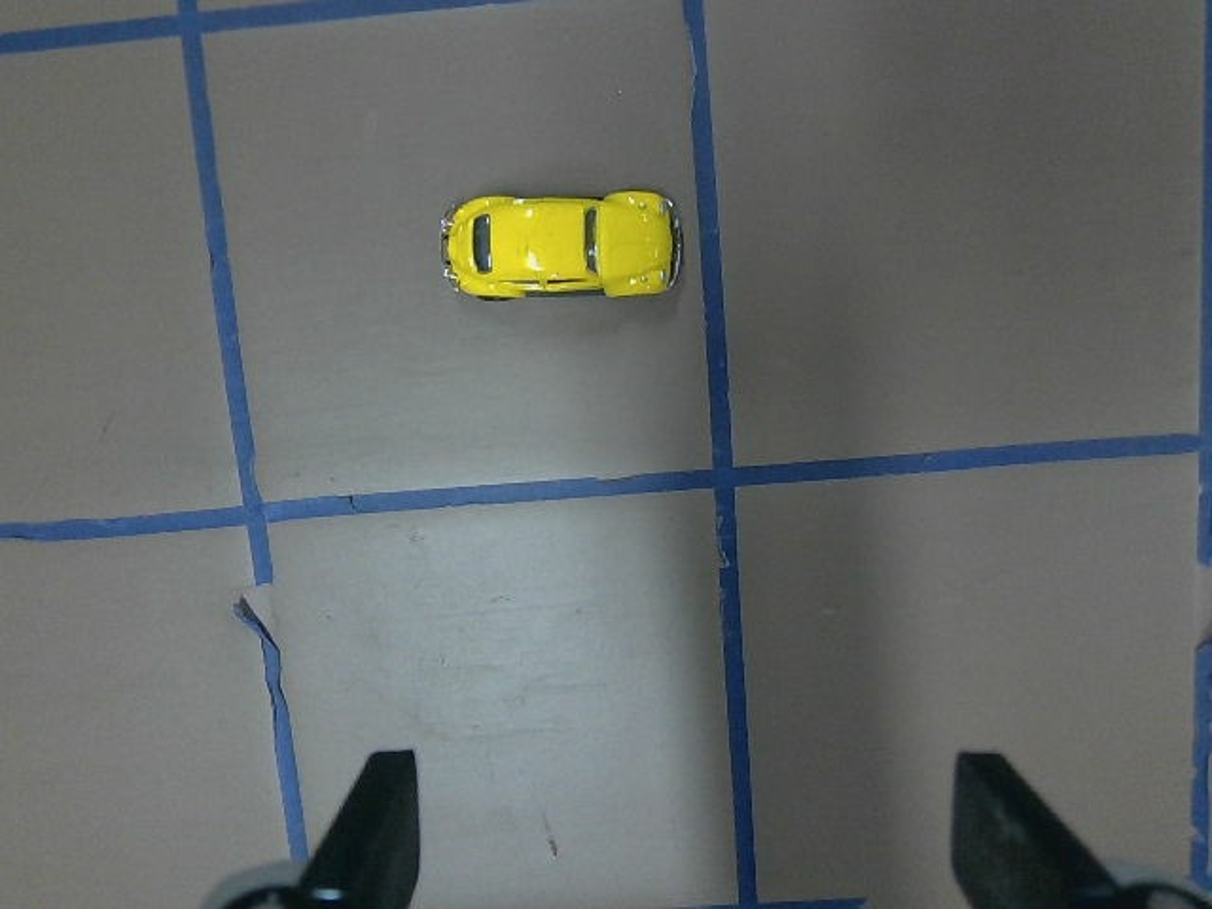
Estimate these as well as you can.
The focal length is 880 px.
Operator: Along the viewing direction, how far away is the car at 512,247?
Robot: 39.9 centimeters.
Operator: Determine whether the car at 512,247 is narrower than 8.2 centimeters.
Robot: yes
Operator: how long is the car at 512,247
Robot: Probably 11.3 centimeters.
